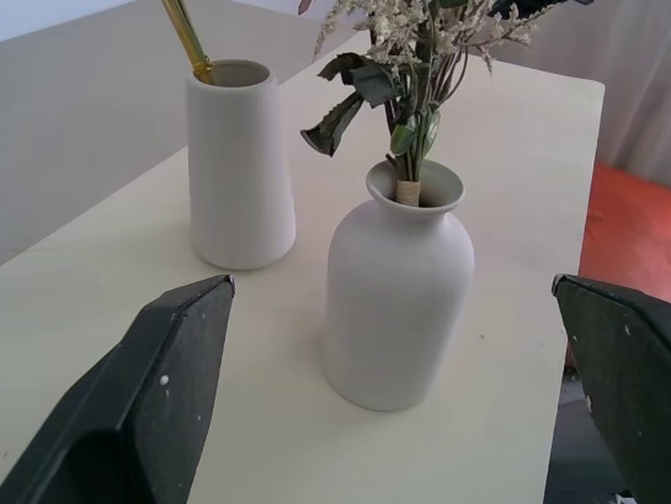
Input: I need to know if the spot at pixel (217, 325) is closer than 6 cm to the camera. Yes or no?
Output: No.
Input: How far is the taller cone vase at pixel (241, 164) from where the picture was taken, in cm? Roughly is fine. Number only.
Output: 32
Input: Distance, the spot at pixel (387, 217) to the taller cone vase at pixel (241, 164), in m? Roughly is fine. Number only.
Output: 0.13
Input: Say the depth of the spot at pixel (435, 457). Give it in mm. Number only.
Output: 267
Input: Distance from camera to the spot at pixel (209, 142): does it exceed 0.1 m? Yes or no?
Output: Yes.
